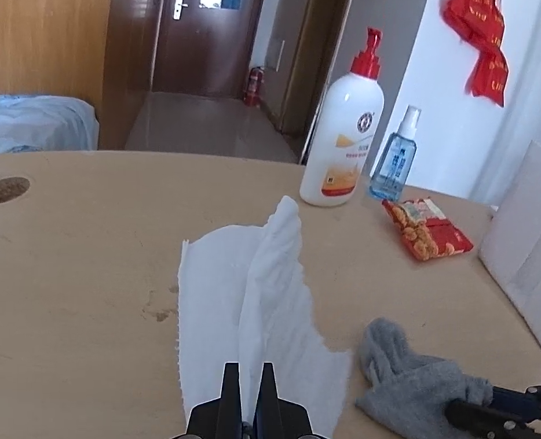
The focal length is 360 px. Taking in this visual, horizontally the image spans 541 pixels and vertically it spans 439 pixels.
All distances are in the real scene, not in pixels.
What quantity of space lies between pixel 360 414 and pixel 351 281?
0.406 ft

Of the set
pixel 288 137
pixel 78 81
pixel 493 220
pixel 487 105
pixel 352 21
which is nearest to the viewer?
pixel 493 220

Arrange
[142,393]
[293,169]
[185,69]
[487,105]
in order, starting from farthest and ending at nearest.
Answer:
[185,69]
[487,105]
[293,169]
[142,393]

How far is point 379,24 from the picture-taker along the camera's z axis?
1.62 m

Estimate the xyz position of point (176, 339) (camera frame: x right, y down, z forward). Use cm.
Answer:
(-5.6, 7.0, 19.7)

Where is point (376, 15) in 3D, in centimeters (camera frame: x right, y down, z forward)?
(57.7, -113.1, 165.3)

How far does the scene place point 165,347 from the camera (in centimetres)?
19.1

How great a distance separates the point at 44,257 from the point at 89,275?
4.4cm

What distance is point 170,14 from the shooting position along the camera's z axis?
3.20 metres

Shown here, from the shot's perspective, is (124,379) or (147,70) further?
(147,70)

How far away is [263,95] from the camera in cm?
364.5

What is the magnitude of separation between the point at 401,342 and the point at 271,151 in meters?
2.51

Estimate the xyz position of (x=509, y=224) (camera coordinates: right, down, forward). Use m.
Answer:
(0.270, -0.006, 0.339)

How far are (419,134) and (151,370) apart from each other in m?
1.74

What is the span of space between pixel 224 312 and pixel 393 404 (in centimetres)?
12.3

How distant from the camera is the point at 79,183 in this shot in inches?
12.92

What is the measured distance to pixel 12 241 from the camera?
0.23m

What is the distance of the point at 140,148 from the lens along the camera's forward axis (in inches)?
89.07

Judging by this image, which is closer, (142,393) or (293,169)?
(142,393)

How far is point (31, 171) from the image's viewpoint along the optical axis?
33.4cm

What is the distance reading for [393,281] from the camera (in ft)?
0.98

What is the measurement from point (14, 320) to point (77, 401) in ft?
0.25
